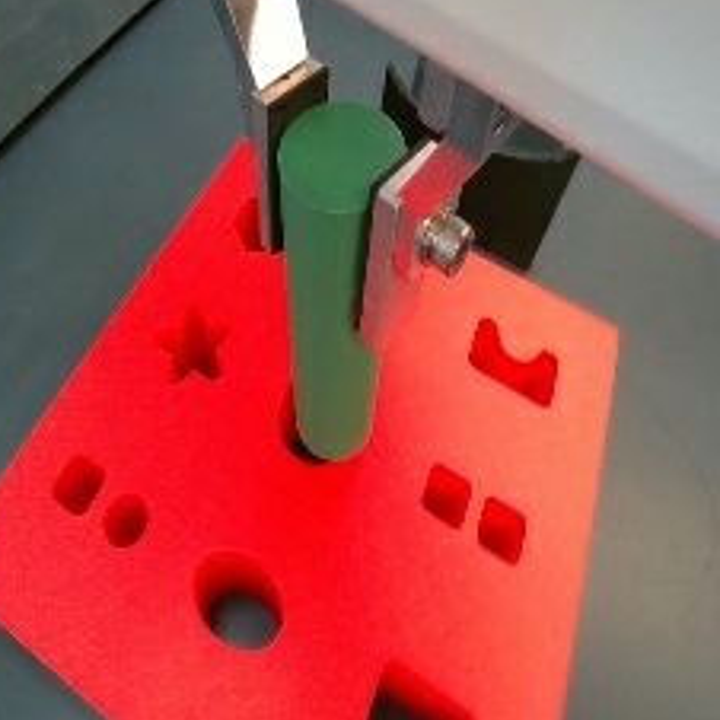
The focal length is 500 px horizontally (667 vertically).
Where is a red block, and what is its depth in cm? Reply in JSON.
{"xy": [434, 575], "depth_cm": 19.8}
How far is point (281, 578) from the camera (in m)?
0.20
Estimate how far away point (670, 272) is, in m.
0.34
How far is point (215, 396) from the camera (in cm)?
22.8
